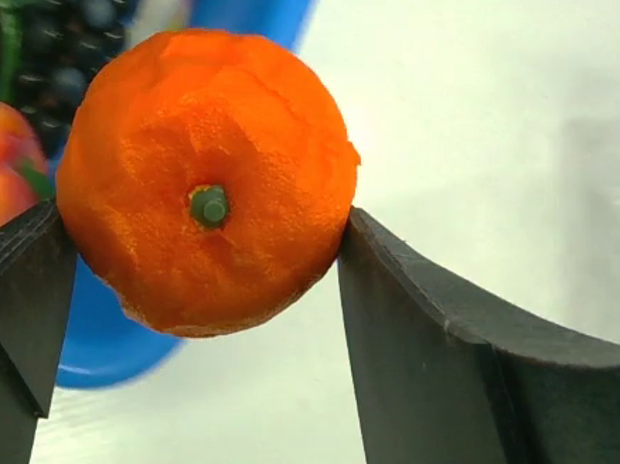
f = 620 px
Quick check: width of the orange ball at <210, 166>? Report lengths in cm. 6.1cm
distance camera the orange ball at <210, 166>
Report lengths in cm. 11.8cm
